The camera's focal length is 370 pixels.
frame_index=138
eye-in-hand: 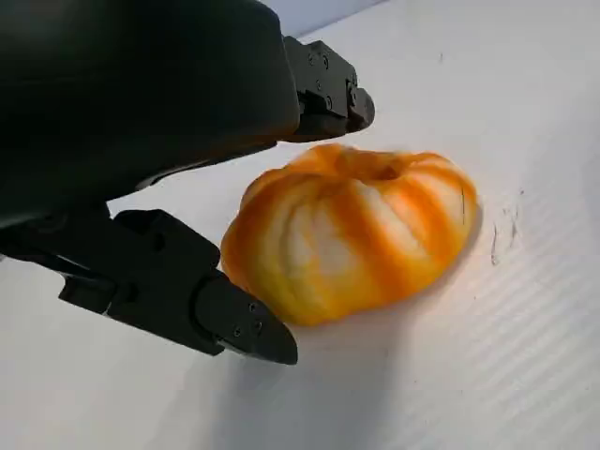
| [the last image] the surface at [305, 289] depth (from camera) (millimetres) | 142 |
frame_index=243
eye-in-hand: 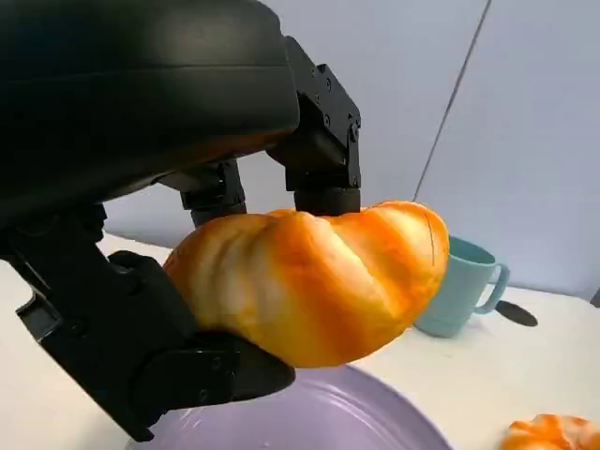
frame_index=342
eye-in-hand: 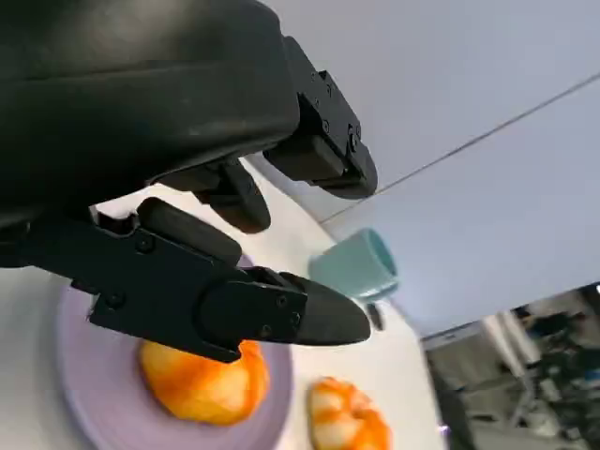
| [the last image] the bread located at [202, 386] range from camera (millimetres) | 222 |
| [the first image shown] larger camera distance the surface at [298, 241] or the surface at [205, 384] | surface at [205, 384] |
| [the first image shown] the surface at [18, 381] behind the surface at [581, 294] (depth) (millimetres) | 136 |
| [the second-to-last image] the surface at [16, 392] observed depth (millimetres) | 228 |
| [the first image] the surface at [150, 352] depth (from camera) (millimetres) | 205 |
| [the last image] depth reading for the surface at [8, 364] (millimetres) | 179 |
